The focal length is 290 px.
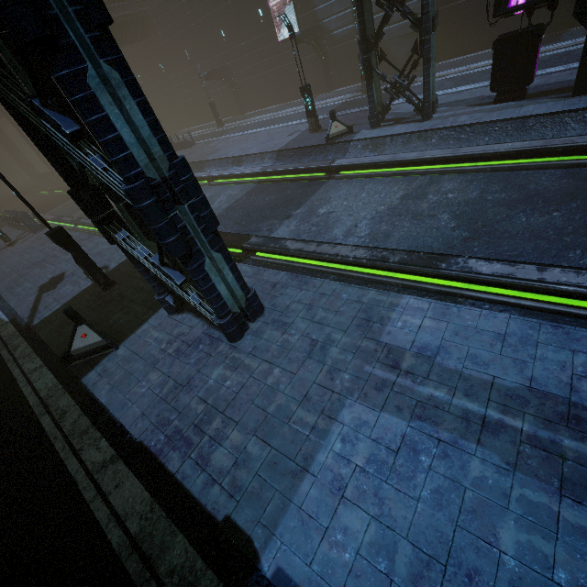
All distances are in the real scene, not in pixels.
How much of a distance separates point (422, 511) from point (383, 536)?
21.3 inches

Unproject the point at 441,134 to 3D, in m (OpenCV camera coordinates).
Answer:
(6.29, -6.76, 12.47)

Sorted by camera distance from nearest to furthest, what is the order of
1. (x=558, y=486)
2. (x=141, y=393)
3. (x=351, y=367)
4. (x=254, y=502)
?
(x=558, y=486)
(x=254, y=502)
(x=351, y=367)
(x=141, y=393)

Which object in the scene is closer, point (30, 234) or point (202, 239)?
point (202, 239)

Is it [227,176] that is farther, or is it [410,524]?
[227,176]

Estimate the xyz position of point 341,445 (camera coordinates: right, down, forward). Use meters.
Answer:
(0.71, 2.23, 4.32)

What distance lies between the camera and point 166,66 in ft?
122

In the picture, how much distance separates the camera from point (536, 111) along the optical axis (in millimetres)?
10680

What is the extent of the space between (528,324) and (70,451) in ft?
28.6

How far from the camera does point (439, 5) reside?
2027 cm

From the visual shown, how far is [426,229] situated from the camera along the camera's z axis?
9328 millimetres

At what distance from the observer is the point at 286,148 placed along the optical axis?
17609 millimetres

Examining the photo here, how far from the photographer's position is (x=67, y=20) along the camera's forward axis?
3557mm

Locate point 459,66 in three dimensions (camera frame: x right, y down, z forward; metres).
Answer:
(10.94, -15.00, 19.39)

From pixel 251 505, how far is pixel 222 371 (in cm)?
256

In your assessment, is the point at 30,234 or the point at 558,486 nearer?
the point at 558,486

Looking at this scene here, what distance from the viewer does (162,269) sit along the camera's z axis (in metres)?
6.19

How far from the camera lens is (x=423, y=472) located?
12.4 ft

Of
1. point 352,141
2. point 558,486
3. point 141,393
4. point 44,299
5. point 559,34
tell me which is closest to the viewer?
point 558,486

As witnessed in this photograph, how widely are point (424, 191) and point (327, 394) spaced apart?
9.39 m

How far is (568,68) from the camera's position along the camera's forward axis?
12.9 m

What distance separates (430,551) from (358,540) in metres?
0.79

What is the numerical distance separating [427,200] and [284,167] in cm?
849
